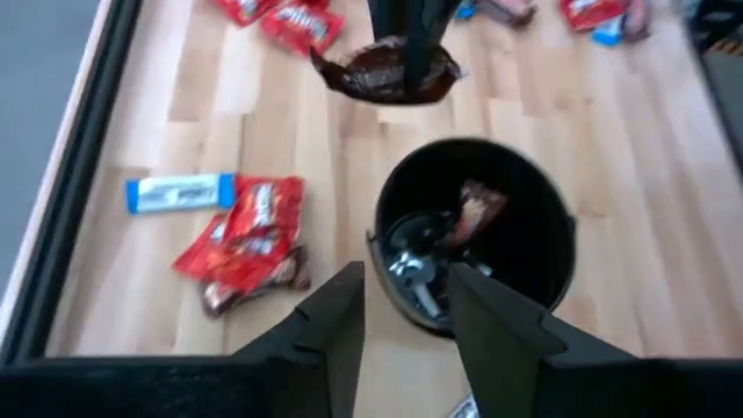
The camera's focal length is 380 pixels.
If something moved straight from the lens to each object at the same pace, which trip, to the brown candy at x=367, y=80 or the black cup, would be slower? the black cup
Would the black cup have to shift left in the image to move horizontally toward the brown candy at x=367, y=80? yes
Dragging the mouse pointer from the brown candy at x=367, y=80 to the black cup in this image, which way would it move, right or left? right
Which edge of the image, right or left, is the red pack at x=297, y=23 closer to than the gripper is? left
